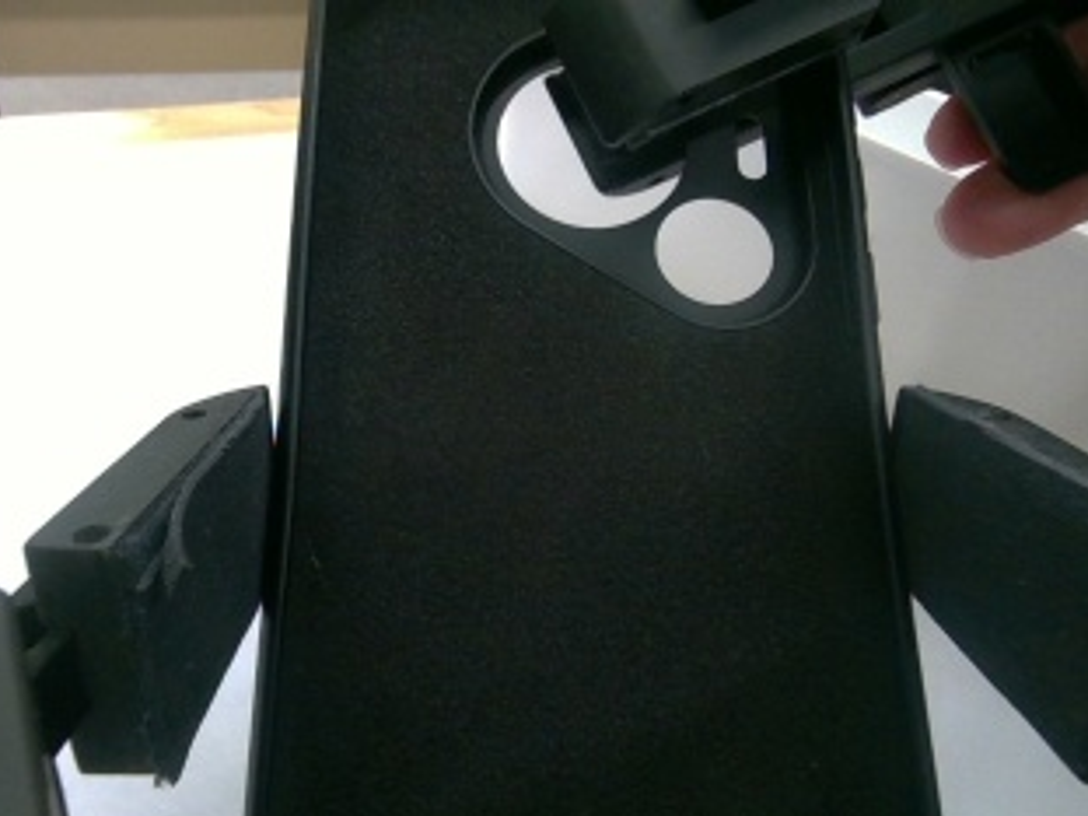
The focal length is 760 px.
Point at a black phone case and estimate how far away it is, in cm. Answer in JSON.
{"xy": [589, 628], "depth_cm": 8.2}
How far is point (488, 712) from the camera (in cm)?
7.8
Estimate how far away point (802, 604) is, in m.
0.083
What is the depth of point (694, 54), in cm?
9.6
